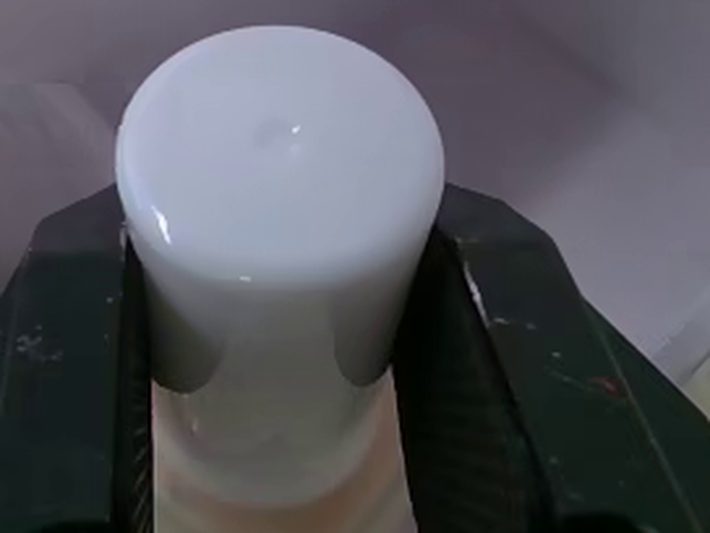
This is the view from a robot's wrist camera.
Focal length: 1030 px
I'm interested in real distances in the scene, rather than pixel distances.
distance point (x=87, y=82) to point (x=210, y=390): 11 centimetres
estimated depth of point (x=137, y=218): 8 centimetres
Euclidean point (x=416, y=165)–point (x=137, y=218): 2 centimetres
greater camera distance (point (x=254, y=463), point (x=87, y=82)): point (x=87, y=82)
